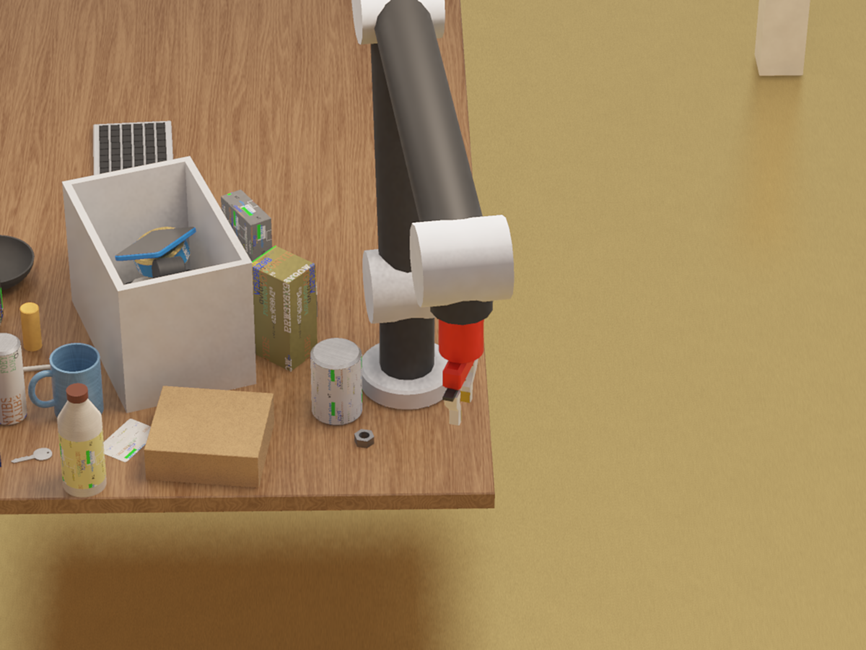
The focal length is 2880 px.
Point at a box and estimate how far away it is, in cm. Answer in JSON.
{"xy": [209, 437], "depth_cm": 408.9}
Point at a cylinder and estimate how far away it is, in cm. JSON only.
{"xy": [31, 326], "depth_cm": 431.4}
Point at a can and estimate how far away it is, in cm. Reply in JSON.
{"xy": [336, 381], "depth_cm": 415.0}
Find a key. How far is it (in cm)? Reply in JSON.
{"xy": [37, 456], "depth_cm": 413.5}
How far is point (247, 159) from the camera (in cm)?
477.4
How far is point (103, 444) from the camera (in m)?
4.050
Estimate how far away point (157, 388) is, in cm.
421.8
